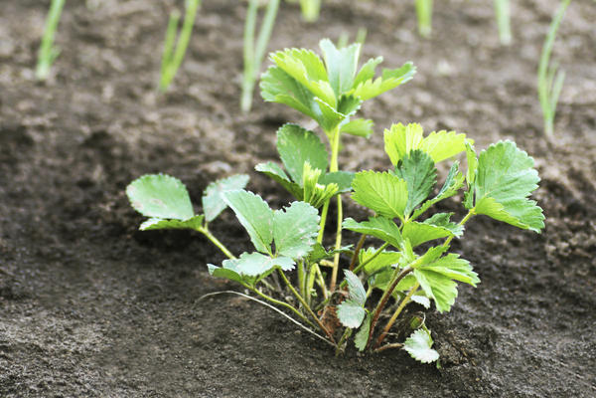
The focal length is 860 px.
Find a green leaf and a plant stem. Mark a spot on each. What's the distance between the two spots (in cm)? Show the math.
Green leaf: at (508, 186), depth: about 49.3 cm
Plant stem: at (306, 305), depth: about 53.0 cm
Gap across the image: about 13.6 cm
Depth gap = 53.0 - 49.3 = 3.7 cm
Straight-line distance = sqrt(gap across the image^2 + depth gap^2) = sqrt(13.6^2 + 3.7^2) = 14.1 cm
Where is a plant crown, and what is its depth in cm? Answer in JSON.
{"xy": [380, 192], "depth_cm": 48.6}
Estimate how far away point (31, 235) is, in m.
0.64
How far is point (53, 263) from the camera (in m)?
0.62
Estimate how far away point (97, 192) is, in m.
0.68
